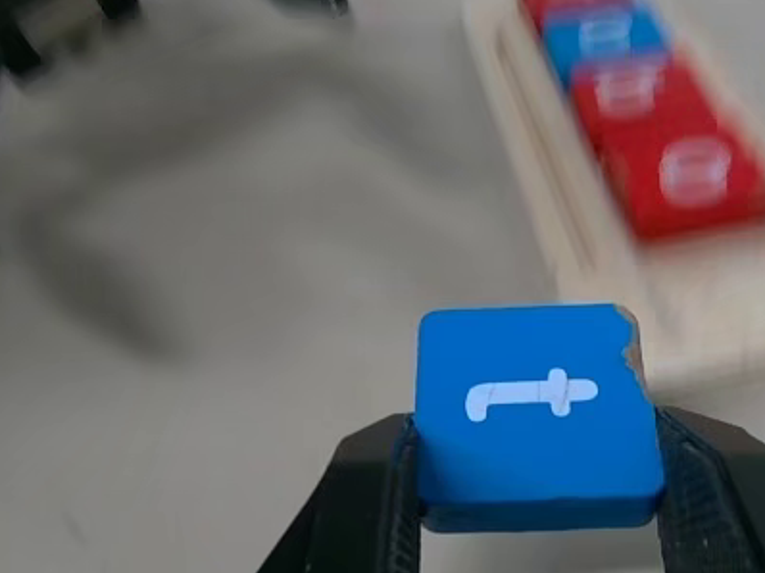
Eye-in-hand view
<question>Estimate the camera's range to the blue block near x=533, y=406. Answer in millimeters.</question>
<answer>97 mm</answer>
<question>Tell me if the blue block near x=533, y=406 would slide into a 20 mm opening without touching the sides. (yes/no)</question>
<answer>No</answer>
